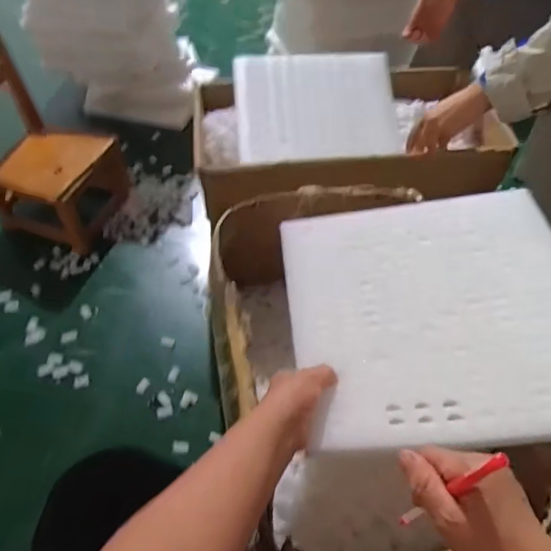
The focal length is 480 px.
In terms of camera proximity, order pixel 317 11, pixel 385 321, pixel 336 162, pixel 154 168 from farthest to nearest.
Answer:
pixel 154 168
pixel 317 11
pixel 336 162
pixel 385 321

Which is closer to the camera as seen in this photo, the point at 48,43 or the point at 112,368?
the point at 112,368

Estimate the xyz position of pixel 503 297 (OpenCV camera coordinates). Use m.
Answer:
(0.265, 0.026, 0.580)

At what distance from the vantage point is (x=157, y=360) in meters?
0.981

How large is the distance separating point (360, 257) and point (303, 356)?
157 mm

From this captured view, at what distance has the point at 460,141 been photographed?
1044 mm

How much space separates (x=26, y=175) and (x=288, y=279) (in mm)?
786

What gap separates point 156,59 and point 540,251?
3.612 ft

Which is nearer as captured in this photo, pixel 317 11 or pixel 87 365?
pixel 87 365

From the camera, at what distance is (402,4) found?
126.6cm

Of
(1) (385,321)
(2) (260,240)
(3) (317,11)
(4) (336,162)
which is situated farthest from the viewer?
(3) (317,11)

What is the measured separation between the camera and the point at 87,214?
118.3 centimetres

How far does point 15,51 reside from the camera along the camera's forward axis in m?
2.170

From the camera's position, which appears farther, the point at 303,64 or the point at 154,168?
the point at 154,168

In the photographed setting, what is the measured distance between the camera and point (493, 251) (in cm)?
61.4

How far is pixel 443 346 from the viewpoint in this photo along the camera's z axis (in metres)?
0.558

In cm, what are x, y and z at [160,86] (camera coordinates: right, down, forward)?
(-32.6, -53.6, 135.4)

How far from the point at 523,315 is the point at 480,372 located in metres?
0.088

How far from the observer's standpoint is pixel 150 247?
1187mm

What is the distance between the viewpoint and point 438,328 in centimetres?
57.0

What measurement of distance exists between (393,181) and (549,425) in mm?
604

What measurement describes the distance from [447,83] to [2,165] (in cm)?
106.5

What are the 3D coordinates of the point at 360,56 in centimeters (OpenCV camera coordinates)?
(18.6, -48.3, 107.5)
